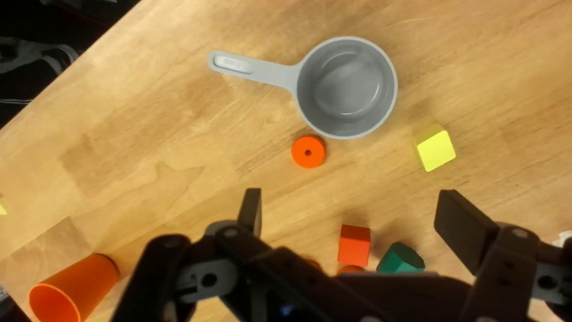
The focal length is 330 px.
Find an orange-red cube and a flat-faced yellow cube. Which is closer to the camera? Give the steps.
Orange-red cube: at (354, 246), depth ≈ 35.2 cm
Flat-faced yellow cube: at (436, 150), depth ≈ 29.9 cm
Depths: 29.9 < 35.2
Answer: flat-faced yellow cube
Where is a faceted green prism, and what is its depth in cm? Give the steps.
Position in the image: (398, 260)
Endpoints: (381, 258), (420, 256)
Size in pixels = √((420 − 381)² + (258 − 256)²) = 39 px
True size ≈ 4.2 cm
Depth = focal length × true size / size in pixels = 330 × 4.2 / 39 = 35.5 cm
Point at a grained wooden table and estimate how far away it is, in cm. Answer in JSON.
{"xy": [134, 138], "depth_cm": 40.8}
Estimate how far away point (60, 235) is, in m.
0.489
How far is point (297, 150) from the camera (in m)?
0.354
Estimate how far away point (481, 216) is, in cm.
12.9
